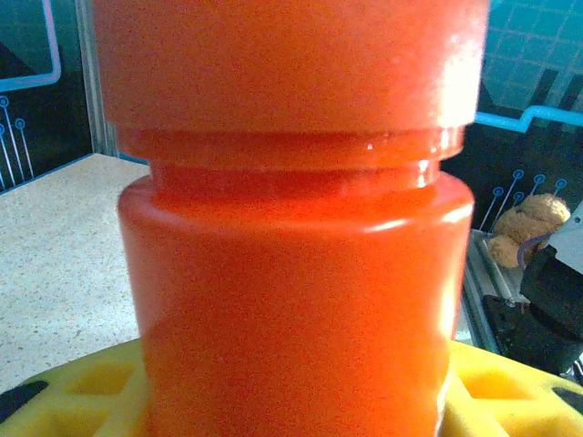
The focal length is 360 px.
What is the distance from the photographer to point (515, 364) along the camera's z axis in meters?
0.07

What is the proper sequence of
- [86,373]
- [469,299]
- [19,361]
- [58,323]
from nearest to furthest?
1. [86,373]
2. [19,361]
3. [58,323]
4. [469,299]

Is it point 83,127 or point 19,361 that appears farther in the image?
point 83,127

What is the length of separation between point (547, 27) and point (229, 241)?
677mm

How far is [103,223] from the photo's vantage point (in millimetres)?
520

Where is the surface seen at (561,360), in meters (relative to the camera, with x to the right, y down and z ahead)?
(0.277, 0.147, 0.360)

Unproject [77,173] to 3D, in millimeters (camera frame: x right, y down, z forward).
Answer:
(-389, -81, 641)

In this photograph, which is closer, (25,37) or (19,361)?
(19,361)

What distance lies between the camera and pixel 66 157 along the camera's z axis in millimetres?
688

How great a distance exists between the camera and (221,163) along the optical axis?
45 mm

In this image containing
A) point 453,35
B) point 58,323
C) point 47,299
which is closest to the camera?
point 453,35

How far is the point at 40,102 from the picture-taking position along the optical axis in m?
0.60

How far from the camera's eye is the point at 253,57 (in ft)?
0.13

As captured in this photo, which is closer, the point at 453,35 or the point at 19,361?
the point at 453,35

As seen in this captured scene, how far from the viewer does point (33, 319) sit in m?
0.36

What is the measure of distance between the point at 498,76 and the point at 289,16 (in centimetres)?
65.0

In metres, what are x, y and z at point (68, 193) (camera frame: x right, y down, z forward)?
(-0.366, -0.040, 0.577)

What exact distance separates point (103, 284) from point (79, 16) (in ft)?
1.68

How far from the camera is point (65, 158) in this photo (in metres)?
0.68

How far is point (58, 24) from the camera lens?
598mm

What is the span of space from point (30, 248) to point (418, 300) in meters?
0.53

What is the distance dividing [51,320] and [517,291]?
0.61 metres

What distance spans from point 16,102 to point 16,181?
13.0cm
